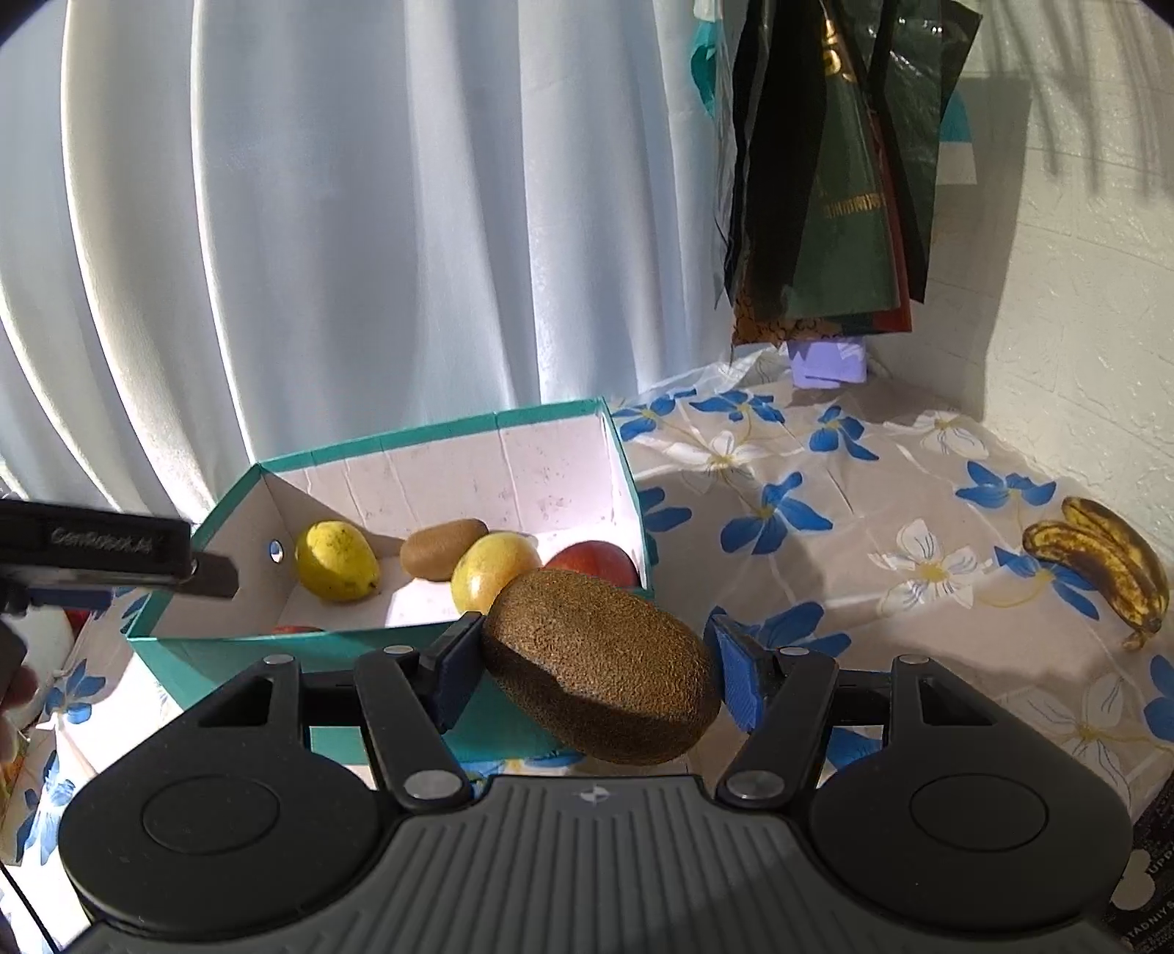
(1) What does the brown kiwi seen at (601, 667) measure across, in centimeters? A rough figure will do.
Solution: 4 cm
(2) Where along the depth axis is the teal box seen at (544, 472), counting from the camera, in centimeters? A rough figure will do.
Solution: 41 cm
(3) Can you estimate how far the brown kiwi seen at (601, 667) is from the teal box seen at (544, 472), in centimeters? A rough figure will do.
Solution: 31 cm
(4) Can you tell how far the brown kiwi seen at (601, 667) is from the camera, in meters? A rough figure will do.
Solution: 0.11 m
